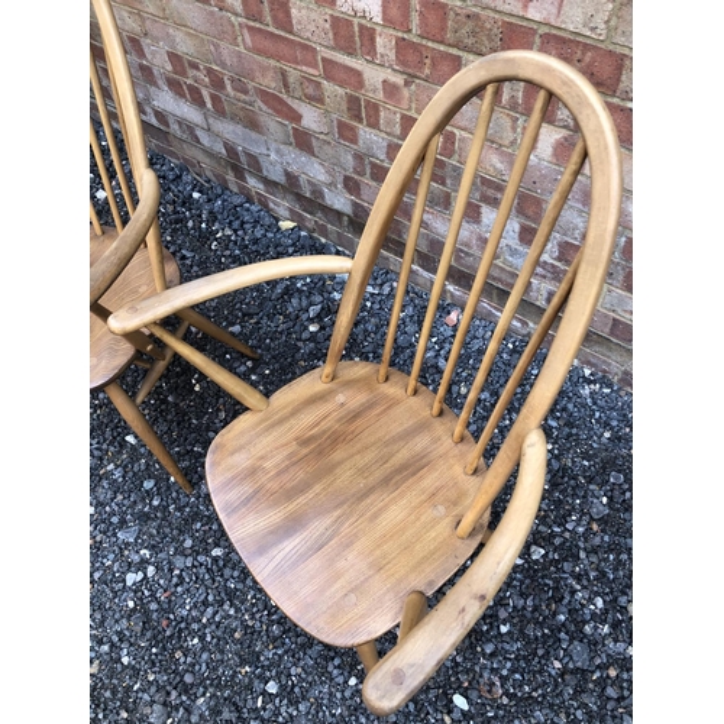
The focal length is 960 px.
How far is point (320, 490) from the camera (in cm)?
130.0
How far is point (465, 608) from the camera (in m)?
0.99
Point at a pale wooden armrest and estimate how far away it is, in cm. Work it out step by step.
Position in the image: (464, 594)
Opposite edges: (380, 713), (545, 438)
Size in pixels = √((545 - 380)² + (713 - 438)²) = 321 px
Actual size ≈ 33.0 cm
Distance from the camera = focal length · actual size / size in pixels = 960 · 33.0 / 321 = 98.7 cm
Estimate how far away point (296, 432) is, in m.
1.35
